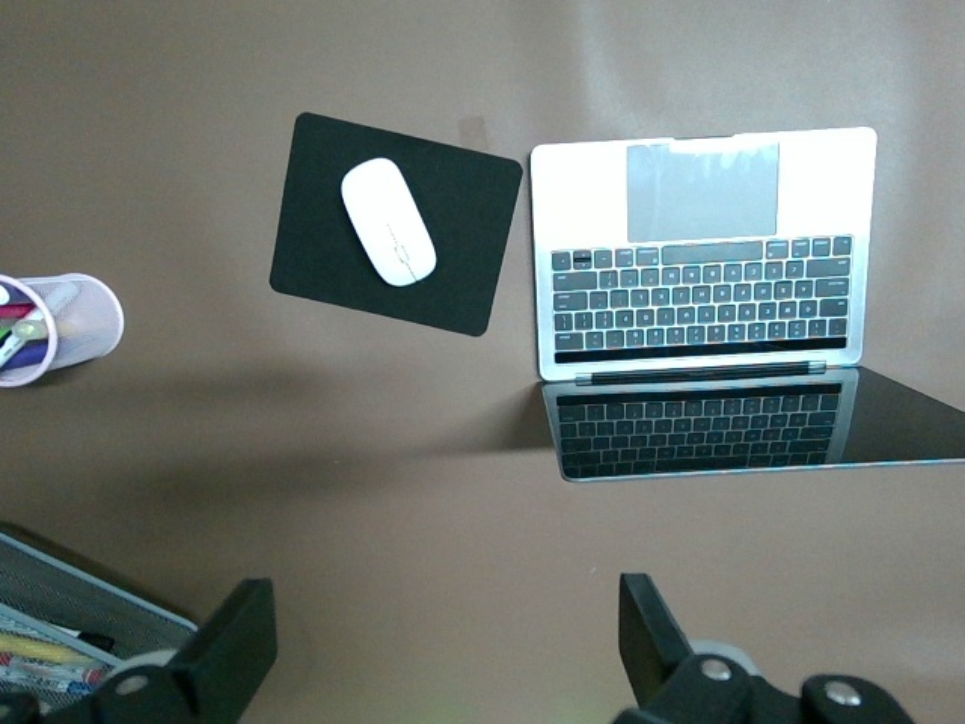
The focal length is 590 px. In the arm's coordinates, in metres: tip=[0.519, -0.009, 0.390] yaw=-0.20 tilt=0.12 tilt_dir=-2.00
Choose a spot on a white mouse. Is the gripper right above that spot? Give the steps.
White mouse: pixel (380, 204)
Going straight down, the gripper lands at: (487, 349)
Gap right in the image ≈ -0.088 m
Gap up in the image ≈ 0.132 m
Image right, in the arm's axes = (cos(yaw), sin(yaw)) = (cos(-0.20), sin(-0.20)) = (0.980, -0.199)
Image up, in the arm's axes = (-sin(yaw), cos(yaw)) = (0.199, 0.980)
Move = gap right × image right + gap up × image up = -0.088 × (0.980, -0.199) + 0.132 × (0.199, 0.980) = (-0.060, 0.147) m
New position = tip + move = (0.519, -0.009) + (-0.060, 0.147) = (0.459, 0.138) m
Distance to move = √((-0.060)² + 0.147²) = 0.159 m
Lined up (within 0.02 m)? 0.159 ≥ 0.02, so no
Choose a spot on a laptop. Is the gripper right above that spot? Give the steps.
Laptop: pixel (701, 263)
Going straight down, the gripper lands at: (487, 349)
Gap right in the image ≈ 0.195 m
Gap up in the image ≈ 0.076 m
Image right, in the arm's axes = (cos(yaw), sin(yaw)) = (cos(-0.20), sin(-0.20)) = (0.980, -0.199)
Image up, in the arm's axes = (-sin(yaw), cos(yaw)) = (0.199, 0.980)
Move = gap right × image right + gap up × image up = 0.195 × (0.980, -0.199) + 0.076 × (0.199, 0.980) = (0.206, 0.036) m
New position = tip + move = (0.519, -0.009) + (0.206, 0.036) = (0.725, 0.027) m
Distance to move = √(0.206² + 0.036²) = 0.209 m
Lined up (within 0.02 m)? 0.209 ≥ 0.02, so no
